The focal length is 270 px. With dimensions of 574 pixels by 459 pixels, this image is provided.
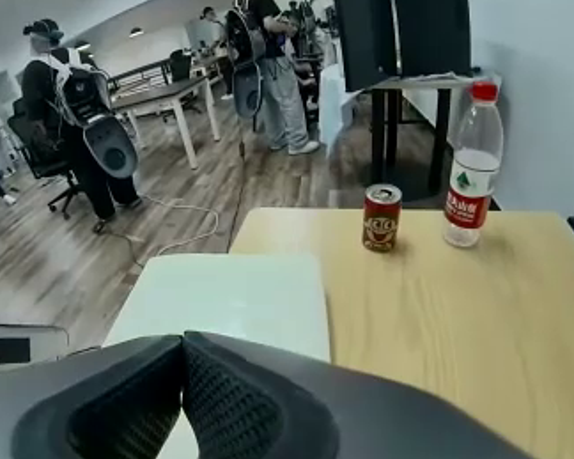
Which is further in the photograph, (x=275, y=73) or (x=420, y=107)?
(x=420, y=107)

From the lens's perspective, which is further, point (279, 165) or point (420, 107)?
point (420, 107)

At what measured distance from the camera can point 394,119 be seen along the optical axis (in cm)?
189.3

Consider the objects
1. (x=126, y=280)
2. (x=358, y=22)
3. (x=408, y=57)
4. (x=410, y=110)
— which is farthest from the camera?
(x=410, y=110)

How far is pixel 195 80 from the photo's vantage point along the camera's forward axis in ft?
7.406

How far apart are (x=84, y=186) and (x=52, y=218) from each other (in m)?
0.825

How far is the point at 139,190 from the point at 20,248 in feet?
4.033

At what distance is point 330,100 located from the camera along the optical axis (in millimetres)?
1499

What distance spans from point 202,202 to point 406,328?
1758 mm

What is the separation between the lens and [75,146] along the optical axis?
4.437ft

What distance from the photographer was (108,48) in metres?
3.762

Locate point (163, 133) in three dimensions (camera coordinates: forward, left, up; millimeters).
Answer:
(3433, 1724, 1404)

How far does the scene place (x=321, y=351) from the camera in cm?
26.2

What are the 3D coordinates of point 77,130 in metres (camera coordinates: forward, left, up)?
(1.309, 1.342, 0.657)

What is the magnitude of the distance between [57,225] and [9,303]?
2.978 ft

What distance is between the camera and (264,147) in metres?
2.522

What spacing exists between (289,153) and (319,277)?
215.3 centimetres

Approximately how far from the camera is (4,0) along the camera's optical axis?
2.036m

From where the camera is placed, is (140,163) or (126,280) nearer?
(126,280)

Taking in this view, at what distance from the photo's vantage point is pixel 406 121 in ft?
8.263

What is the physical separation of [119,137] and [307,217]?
1.630m

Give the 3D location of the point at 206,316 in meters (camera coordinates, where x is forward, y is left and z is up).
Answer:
(0.291, 0.086, -0.101)

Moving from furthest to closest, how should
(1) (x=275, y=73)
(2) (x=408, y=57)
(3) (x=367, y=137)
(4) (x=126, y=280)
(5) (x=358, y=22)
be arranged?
(3) (x=367, y=137) → (1) (x=275, y=73) → (4) (x=126, y=280) → (2) (x=408, y=57) → (5) (x=358, y=22)
